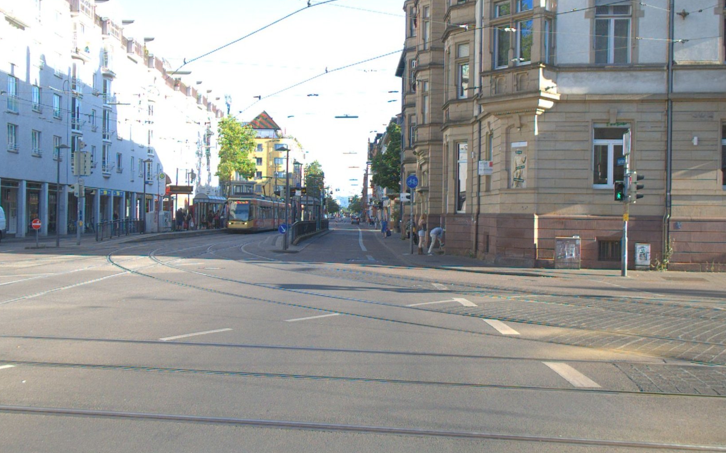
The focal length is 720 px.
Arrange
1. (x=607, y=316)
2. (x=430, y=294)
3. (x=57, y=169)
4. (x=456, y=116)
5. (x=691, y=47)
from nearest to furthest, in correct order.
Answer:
(x=607, y=316) < (x=430, y=294) < (x=691, y=47) < (x=456, y=116) < (x=57, y=169)

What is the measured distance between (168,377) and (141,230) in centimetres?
4046

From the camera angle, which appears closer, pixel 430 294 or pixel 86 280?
pixel 430 294

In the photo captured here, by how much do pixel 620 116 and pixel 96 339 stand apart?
19700mm

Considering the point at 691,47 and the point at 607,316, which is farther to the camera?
the point at 691,47

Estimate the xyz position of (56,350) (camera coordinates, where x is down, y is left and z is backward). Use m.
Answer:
(1.32, 3.43, -8.02)

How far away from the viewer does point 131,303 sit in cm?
1191

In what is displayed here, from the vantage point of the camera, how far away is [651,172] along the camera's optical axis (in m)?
23.7

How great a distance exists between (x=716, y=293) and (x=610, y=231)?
23.1 ft

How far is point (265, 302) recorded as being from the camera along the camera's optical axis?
41.3 feet

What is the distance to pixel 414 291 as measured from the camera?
49.6ft

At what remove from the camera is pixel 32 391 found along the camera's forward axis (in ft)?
20.2

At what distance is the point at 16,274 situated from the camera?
16.5 meters

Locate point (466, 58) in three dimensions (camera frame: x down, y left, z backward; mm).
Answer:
(-6852, -4437, -30658)

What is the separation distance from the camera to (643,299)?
47.1 feet

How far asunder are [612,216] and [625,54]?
5376 millimetres

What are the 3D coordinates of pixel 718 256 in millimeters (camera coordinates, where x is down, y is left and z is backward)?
(928, -11421, -23314)

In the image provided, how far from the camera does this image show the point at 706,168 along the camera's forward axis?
2341cm

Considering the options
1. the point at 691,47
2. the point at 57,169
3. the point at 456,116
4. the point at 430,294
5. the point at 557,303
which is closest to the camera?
the point at 557,303

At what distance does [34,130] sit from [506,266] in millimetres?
35215

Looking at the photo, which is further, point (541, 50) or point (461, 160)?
point (461, 160)

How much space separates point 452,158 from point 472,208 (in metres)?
2.34

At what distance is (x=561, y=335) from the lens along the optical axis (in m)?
9.68
